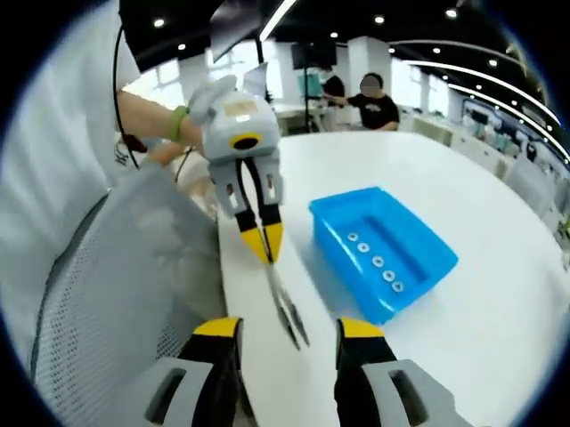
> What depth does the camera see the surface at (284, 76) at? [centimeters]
287.1
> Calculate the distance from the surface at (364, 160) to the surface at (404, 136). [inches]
22.6
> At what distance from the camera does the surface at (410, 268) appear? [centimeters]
20.5
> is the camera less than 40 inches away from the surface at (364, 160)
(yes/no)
yes
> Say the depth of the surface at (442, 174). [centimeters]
42.3
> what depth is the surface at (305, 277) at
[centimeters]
21.8
